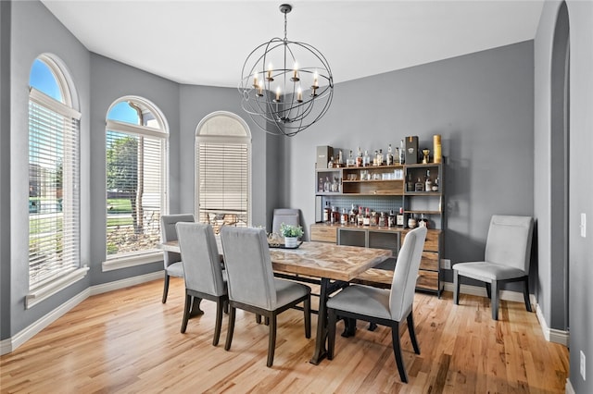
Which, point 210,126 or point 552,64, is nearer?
point 552,64

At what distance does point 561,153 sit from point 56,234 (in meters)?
4.81

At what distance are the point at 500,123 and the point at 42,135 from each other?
4873 millimetres

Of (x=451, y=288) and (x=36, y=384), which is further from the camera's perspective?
(x=451, y=288)

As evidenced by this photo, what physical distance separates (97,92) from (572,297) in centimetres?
503

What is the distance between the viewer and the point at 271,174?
5520 mm

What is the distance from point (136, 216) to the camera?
4.62 meters

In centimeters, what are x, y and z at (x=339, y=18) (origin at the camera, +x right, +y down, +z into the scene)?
(42, -175, 326)

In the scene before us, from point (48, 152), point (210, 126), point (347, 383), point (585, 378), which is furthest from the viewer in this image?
point (210, 126)

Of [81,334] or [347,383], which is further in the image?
[81,334]

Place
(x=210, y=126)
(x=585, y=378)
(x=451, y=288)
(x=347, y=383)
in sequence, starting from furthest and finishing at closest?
1. (x=210, y=126)
2. (x=451, y=288)
3. (x=347, y=383)
4. (x=585, y=378)

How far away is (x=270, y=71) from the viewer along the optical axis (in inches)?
95.6

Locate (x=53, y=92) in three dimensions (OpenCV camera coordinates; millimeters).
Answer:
(-2556, -1095, 3484)

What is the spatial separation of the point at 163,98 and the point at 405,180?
3654 millimetres

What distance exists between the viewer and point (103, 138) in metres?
4.20

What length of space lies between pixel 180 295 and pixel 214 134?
8.40ft

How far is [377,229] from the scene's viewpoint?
421 cm

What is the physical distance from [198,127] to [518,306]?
4.84 m

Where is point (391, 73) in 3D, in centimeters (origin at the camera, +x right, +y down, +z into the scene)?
(132, -172, 460)

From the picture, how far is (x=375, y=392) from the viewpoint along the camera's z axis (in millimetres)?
2074

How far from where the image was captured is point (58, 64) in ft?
11.4

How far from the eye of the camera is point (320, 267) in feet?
7.82

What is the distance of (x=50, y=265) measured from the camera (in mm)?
3332
